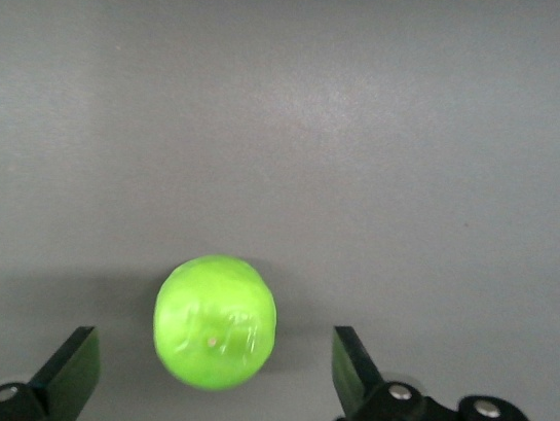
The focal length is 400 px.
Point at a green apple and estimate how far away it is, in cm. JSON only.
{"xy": [216, 311], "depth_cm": 20.5}
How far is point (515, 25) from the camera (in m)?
0.279
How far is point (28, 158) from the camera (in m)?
0.278
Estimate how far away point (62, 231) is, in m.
0.279
